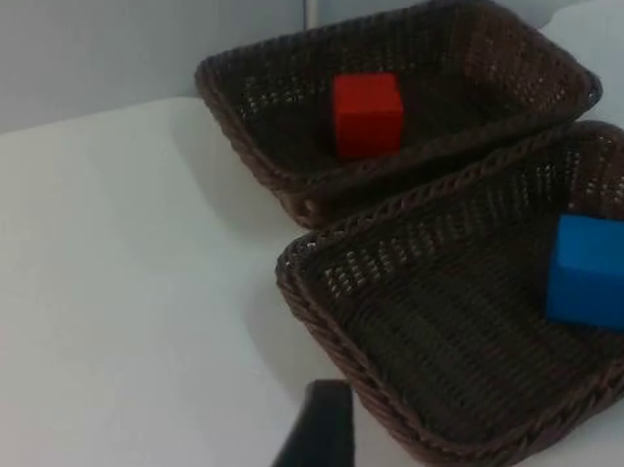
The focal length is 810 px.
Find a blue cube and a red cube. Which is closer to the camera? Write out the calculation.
Blue cube: at (592, 269), depth ≈ 49.7 cm
Red cube: at (367, 115), depth ≈ 61.7 cm
Depths: 49.7 < 61.7
Closer to the camera: blue cube
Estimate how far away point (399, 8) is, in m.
0.786
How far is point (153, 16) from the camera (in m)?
0.691
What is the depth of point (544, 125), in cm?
61.1
